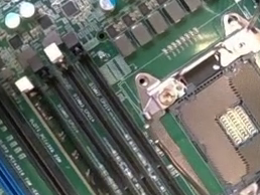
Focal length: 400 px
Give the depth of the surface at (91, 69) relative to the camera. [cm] 20.5 centimeters
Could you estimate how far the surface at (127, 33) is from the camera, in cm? 21.1 centimeters
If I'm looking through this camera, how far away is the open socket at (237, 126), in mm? 223 millimeters
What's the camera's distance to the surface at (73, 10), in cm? 20.7 centimeters
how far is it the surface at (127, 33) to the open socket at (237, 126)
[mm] 77 millimeters
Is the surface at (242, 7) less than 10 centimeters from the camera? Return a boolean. False
